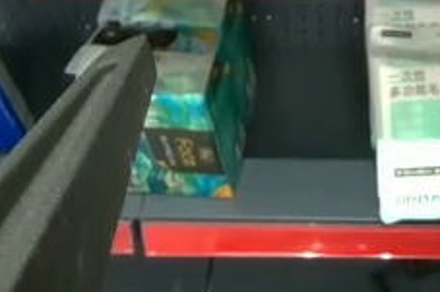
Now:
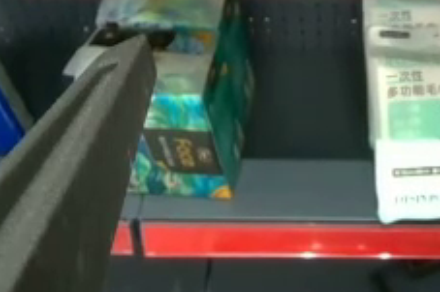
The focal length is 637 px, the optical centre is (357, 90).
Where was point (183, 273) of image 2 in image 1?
[184, 272]
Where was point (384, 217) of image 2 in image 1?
[386, 217]
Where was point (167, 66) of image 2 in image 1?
[168, 65]
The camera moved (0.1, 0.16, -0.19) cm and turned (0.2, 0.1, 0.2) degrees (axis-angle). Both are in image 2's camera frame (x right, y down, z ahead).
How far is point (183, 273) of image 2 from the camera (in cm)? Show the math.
Match in image 1: (184, 272)
Lens distortion: small
With the camera's turn undone = (184, 272) rotated by (-0.2, -0.1, -0.2) degrees = (183, 275)
Parallax in y = 275 - 273 = 2 px, too small to triangulate
Estimated depth ≈ 104.7 cm
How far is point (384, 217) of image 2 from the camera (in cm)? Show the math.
Match in image 1: (386, 217)
Lens distortion: small
With the camera's turn undone = (386, 217) rotated by (-0.2, -0.1, -0.2) degrees = (385, 219)
Parallax in y = 219 - 217 = 2 px, too small to triangulate
Estimated depth ≈ 70.5 cm
